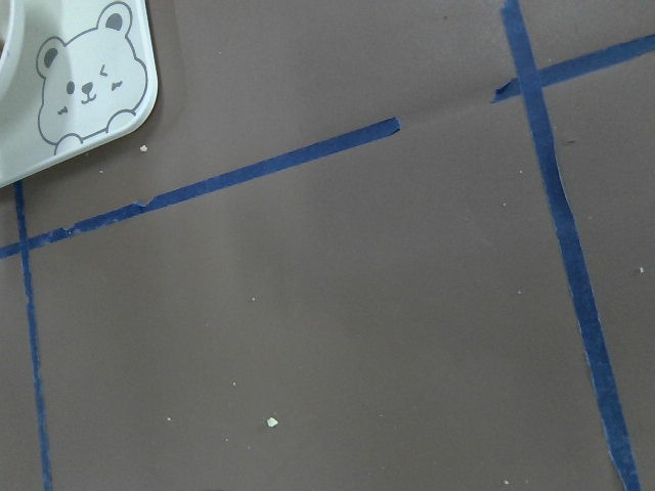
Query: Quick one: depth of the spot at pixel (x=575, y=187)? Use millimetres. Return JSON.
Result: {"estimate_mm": 242}
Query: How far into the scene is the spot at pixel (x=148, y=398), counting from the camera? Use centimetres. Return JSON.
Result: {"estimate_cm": 33.7}
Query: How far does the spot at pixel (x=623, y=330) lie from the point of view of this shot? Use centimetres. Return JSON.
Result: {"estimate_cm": 23.1}
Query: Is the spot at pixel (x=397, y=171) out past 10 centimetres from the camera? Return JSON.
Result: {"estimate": true}
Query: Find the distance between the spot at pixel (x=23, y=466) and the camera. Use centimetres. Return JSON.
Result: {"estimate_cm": 38.0}
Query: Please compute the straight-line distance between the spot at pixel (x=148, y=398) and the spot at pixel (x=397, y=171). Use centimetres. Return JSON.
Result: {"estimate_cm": 23.5}
